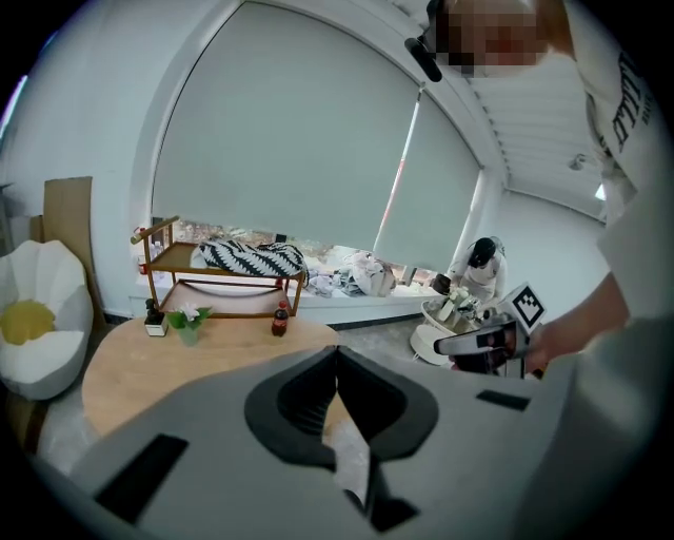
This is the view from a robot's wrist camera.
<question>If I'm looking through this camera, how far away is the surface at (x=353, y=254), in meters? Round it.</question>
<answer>1.47 meters</answer>
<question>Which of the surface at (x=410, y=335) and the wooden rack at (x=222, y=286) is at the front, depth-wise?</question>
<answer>The wooden rack at (x=222, y=286)</answer>
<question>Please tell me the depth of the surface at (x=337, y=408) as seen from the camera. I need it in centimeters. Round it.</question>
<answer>41 centimeters</answer>
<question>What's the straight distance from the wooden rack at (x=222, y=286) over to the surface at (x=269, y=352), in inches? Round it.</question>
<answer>23 inches</answer>
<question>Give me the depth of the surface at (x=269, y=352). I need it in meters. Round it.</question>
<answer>0.53 meters</answer>
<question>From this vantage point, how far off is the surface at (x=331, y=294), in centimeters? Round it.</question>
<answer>123 centimeters</answer>
